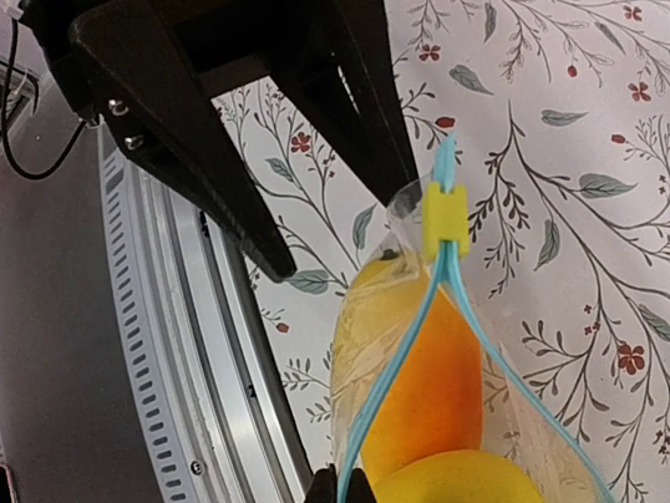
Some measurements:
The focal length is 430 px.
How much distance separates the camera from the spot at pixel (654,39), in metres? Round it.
The camera is 0.19 metres from the spot at pixel (654,39).

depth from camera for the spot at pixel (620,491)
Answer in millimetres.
Maybe 153 millimetres.

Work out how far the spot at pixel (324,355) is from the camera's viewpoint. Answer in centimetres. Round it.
Depth: 24 centimetres.

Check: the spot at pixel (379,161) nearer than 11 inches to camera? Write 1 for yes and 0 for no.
1

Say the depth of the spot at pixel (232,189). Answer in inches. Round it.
4 inches from the camera.

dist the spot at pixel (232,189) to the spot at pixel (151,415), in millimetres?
Straight line: 263 millimetres.

